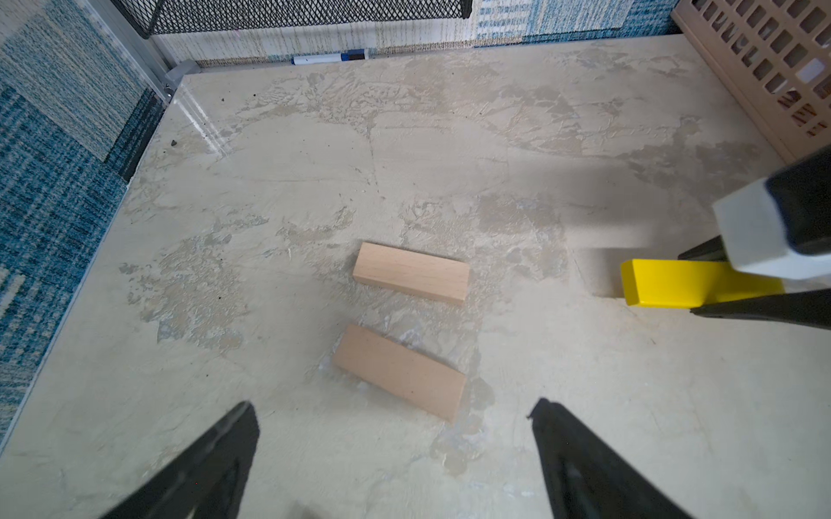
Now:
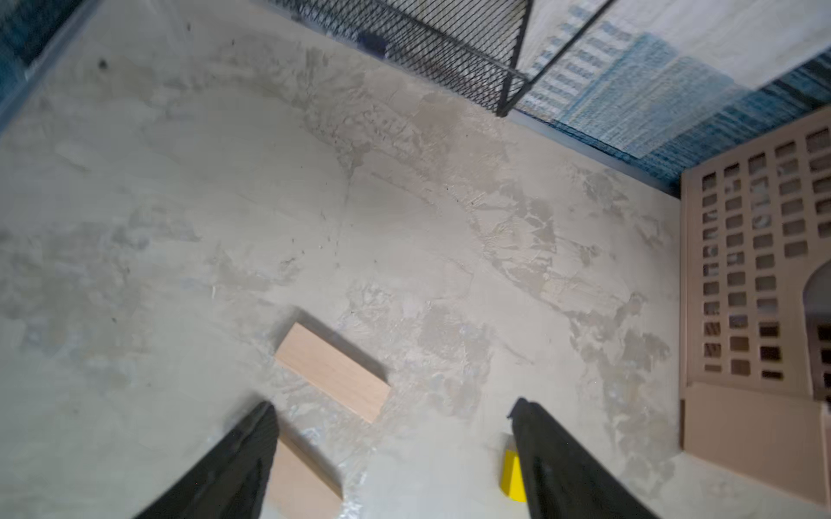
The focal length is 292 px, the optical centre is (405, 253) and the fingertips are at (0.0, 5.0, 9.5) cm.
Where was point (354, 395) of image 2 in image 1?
[436, 280]
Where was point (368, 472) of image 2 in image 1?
[481, 352]
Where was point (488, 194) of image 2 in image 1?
[491, 102]
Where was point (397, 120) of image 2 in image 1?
[391, 87]
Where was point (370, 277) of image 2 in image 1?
[414, 196]
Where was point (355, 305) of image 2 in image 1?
[410, 221]
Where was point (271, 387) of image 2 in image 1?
[361, 307]
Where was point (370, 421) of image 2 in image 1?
[463, 306]
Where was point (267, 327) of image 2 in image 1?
[341, 263]
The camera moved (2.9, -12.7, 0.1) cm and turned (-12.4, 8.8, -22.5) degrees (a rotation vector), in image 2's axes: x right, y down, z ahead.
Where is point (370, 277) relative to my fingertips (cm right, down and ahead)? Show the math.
In image 1: (414, 196)
Lens distortion: small
With the camera's turn undone = (414, 196) rotated by (12.4, -8.8, 22.5) degrees = (405, 127)
Parallax in y = 127 − 277 = -150 px
Pixels from centre = 127 − 253 = -126 px
Depth = (focal length × move down − pixels from centre × move ahead) / parallax = (292 × (-12.7) − (-126) × 0.1) / (-150) = (-3708.4 − (-12.6)) / (-150) = -3695.8 / (-150) = 24.6 cm
Right of the camera = (x − centre x) × depth / focal length = (370 − 405) × 24.6 / 292 = -2.9 cm
Down from the camera = (y − centre y) × depth / focal length = (277 − 253) × 24.6 / 292 = 2.0 cm
Offset = (right, down, depth) − fingertips = (-2.9, 2.0, 24.6) − (0.0, 5.0, 9.5) = (-2.9, -3.0, 15.1) cm
Would closing now pinch that exact spot? no
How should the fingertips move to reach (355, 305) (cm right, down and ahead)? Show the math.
In image 1: (410, 221)
Lens distortion: small
With the camera's turn undone = (410, 221) rotated by (12.4, -8.8, 22.5) degrees = (390, 151)
Parallax in y = 151 − 305 = -154 px
Pixels from centre = 151 − 253 = -102 px
Depth = (focal length × move down − pixels from centre × move ahead) / parallax = (292 × (-12.7) − (-102) × 0.1) / (-154) = (-3708.4 − (-10.2)) / (-154) = -3698.2 / (-154) = 24.0 cm
Right of the camera ≈ -4.1 cm
Down from the camera ≈ 4.1 cm
Offset = (right, down, depth) − fingertips = (-4.1, 4.1, 24.0) − (0.0, 5.0, 9.5) = (-4.1, -0.9, 14.5) cm
Would closing now pinch that exact spot? no
